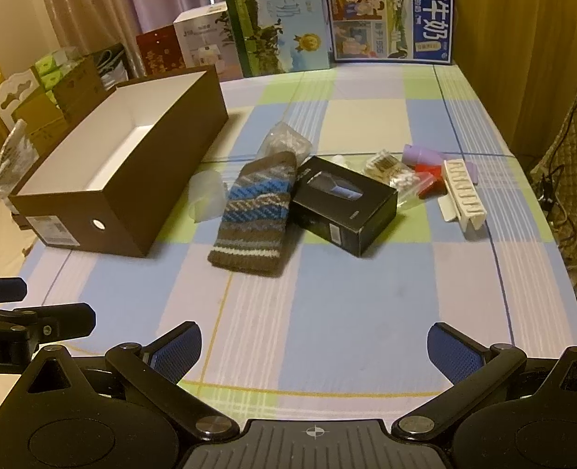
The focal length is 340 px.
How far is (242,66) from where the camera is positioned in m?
0.727

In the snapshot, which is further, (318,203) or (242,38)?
(242,38)

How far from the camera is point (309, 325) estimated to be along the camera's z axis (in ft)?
1.084

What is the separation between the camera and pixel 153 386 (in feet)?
0.228

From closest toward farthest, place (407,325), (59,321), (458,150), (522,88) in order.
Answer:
(59,321) < (407,325) < (458,150) < (522,88)

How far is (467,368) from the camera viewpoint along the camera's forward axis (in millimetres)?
91

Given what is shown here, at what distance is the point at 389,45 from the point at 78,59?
1.395m

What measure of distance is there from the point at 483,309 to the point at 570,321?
107 millimetres

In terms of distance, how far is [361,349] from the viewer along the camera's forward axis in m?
0.305

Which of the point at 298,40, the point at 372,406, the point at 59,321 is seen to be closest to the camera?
the point at 59,321

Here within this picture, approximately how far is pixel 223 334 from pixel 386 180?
26.6 cm

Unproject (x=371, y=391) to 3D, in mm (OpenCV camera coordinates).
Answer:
(71, 138, 277)

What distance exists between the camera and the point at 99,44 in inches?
61.52

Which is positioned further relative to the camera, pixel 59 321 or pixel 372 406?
pixel 372 406

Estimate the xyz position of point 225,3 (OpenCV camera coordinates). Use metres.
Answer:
(-0.151, -0.517, 0.647)

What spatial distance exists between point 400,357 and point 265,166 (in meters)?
0.261

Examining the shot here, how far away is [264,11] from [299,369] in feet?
2.209

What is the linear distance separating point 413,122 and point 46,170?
0.623 m

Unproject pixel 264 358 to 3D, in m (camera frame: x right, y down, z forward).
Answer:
(-0.024, 0.118, 0.316)

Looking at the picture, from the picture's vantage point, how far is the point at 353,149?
0.505 metres

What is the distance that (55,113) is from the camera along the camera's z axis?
41.61 inches

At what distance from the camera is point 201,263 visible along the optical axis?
0.406m
